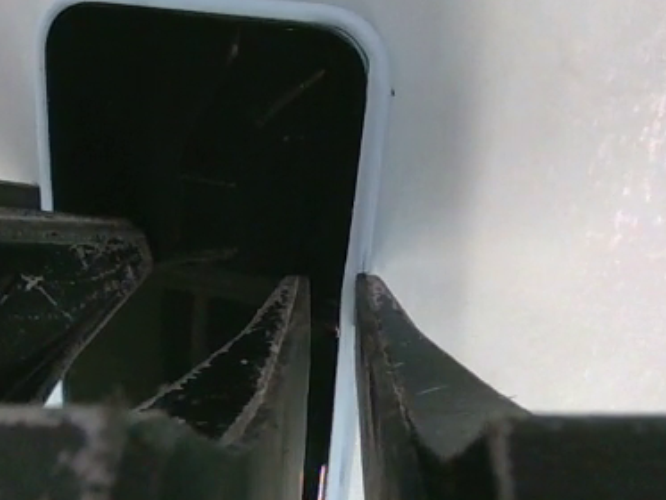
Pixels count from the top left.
The spot at pixel (81, 211) is how far from the camera (cm)? Return JSON.
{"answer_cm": 16}
Would you say the spot at pixel (259, 252) is behind the spot at pixel (36, 397), depth-wise, from the camera's view? Return JSON.
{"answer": true}
Could you estimate how far the spot at pixel (277, 158) is from the camera (cm)? Return JSON.
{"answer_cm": 15}
What's the camera depth reading for the spot at pixel (534, 120) (cm)? Return JSON.
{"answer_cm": 14}
From where this photo was taken, how far away is the spot at pixel (316, 75) (cm)? Return JSON.
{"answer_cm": 14}
Using depth, how far is the spot at pixel (241, 359) from the spot at pixel (36, 397) (cm)? Return JSON.
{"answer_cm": 6}
